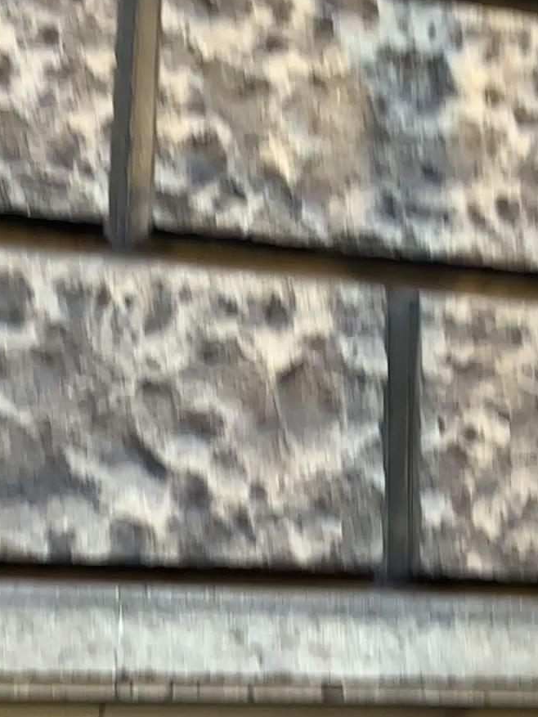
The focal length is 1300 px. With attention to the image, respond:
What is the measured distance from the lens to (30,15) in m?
2.00

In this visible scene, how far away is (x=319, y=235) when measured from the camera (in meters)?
2.06

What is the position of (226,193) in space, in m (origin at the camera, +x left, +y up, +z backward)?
(0.07, 0.26, -2.04)

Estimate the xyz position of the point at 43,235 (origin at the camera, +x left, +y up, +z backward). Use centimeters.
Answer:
(34, 19, -198)

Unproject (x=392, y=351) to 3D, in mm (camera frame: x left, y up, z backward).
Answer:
(-196, 10, -2057)

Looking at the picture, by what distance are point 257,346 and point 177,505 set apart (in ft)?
0.91

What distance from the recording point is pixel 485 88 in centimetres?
219

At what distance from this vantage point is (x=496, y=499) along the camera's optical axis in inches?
80.9

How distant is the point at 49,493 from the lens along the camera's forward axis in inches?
73.1

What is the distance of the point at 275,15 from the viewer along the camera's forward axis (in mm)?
2108

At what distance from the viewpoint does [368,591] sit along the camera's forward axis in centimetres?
196

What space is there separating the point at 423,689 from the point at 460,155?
0.86 meters

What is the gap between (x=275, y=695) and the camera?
1880mm

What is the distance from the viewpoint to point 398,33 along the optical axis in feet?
7.11
